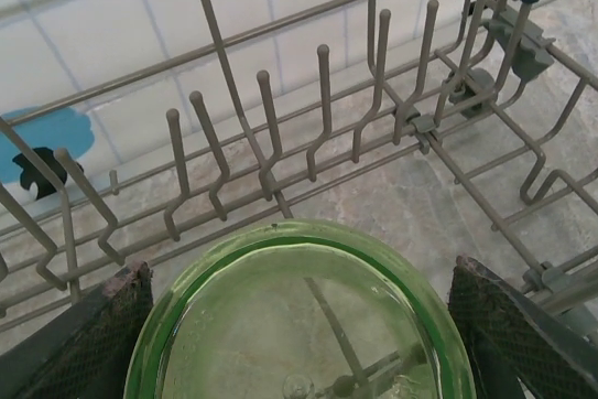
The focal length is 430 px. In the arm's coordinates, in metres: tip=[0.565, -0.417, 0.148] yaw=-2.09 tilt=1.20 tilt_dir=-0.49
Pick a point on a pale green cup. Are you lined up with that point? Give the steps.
Pale green cup: at (297, 322)
Spot straight below the gripper: (302, 285)
Error right in the picture ~ -0.001 m
Error up in the picture ~ -0.008 m
Picture right, in the arm's axes = (cos(yaw), sin(yaw)) = (cos(-2.09), sin(-2.09)) = (-0.496, -0.868)
Picture up, in the arm's axes = (-sin(yaw), cos(yaw)) = (0.868, -0.496)
Move = error right * picture right + error up * picture up = -0.001 * (-0.496, -0.868) + (-0.008) * (0.868, -0.496) = (-0.006, 0.005) m
Goal = tip + move = (0.565, -0.417) + (-0.006, 0.005) = (0.559, -0.412) m
Length of the move = sqrt((-0.006)**2 + 0.005**2) = 0.008 m
Lined up (within 0.02 m)? 0.008 < 0.02, so yes
